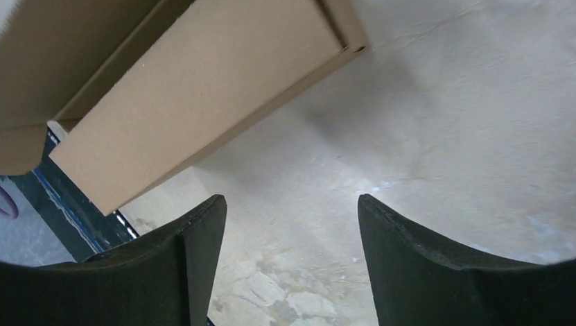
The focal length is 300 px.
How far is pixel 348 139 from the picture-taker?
21.0cm

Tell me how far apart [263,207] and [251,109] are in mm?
135

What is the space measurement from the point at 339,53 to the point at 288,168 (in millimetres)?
132

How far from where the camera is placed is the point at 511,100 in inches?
6.55

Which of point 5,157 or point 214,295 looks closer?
point 5,157

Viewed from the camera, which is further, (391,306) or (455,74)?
(455,74)

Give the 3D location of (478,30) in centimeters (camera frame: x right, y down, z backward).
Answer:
(10.6, -7.4, -16.6)

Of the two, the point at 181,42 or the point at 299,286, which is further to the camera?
the point at 299,286

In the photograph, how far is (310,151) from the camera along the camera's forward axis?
22.3cm

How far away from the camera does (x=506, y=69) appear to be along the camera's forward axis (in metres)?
0.164

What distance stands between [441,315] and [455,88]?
15.1 cm

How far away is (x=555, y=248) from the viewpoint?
173 mm

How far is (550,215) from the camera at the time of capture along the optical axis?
171 mm

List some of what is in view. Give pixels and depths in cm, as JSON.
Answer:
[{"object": "paper box", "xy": [195, 87], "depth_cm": 13.9}]

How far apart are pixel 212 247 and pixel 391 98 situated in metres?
0.142

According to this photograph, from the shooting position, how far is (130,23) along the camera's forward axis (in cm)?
16.5

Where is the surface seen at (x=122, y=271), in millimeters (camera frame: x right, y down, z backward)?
(-33, 22, -60)

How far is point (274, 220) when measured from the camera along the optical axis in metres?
0.251
